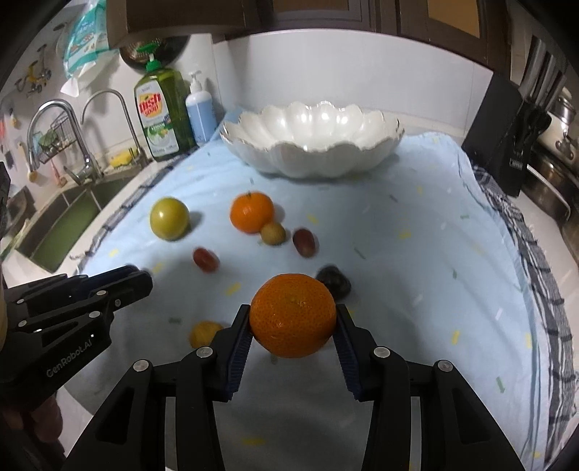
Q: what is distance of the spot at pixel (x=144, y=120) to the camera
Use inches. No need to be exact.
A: around 14 in
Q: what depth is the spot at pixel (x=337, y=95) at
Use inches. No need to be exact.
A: around 15 in
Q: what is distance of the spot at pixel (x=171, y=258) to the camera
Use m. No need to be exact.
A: around 0.21 m
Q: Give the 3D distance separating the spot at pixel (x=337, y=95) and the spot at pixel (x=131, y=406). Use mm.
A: around 536 mm
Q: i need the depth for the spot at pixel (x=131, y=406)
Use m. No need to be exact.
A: around 0.04 m
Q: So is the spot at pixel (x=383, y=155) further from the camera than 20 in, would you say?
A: no
